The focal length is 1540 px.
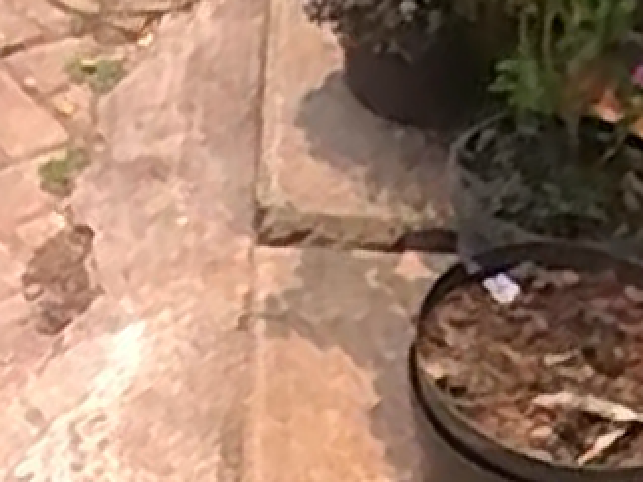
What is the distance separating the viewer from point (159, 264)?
1865 mm

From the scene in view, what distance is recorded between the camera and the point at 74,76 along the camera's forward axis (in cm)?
227.3

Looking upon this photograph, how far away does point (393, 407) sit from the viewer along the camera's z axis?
1.61 meters

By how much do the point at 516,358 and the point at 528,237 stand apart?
0.634ft

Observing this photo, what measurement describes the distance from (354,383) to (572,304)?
11.34 inches

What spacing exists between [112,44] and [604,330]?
1138 millimetres

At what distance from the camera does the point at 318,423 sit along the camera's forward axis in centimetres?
161.4

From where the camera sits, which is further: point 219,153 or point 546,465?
point 219,153

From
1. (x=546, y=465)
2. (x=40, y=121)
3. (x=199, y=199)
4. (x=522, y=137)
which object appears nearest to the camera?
(x=546, y=465)

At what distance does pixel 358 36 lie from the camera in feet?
6.11

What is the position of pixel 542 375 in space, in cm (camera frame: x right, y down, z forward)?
(19.4, 11.9, 136.4)

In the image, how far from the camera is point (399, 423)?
1593 mm

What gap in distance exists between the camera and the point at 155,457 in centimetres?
161.1

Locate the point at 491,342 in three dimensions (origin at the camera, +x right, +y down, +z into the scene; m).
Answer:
(0.153, 0.092, 1.400)

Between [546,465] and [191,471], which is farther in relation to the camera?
[191,471]

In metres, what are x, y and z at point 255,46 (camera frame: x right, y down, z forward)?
(-0.092, -0.267, 2.150)

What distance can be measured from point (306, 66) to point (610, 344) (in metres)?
0.76

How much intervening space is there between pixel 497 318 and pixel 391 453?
0.733 ft

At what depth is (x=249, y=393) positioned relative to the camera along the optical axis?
5.392ft

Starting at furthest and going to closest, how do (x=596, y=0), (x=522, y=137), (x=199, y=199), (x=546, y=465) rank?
(x=199, y=199)
(x=522, y=137)
(x=596, y=0)
(x=546, y=465)

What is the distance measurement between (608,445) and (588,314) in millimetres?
179

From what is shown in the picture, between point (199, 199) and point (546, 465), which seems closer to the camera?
point (546, 465)

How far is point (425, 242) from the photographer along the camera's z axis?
72.06 inches
